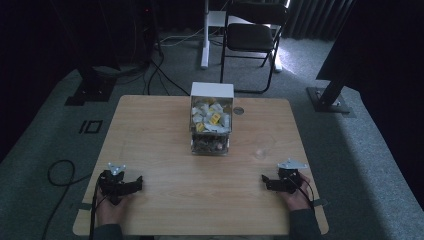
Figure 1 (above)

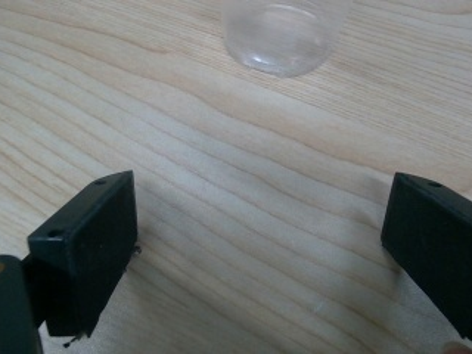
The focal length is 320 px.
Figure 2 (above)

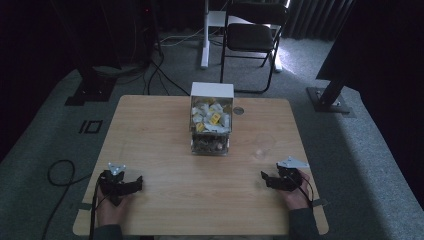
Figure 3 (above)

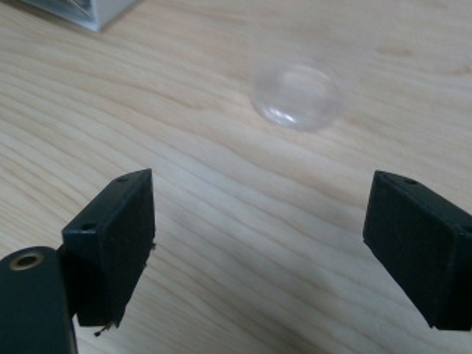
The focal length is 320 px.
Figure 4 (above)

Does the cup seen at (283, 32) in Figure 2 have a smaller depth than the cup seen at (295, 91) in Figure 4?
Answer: Yes.
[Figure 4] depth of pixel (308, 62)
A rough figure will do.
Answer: Roughly 18cm.
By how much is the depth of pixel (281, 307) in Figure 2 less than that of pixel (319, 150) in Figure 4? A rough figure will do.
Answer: 6cm.
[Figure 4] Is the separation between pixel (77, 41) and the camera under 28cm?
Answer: Yes.
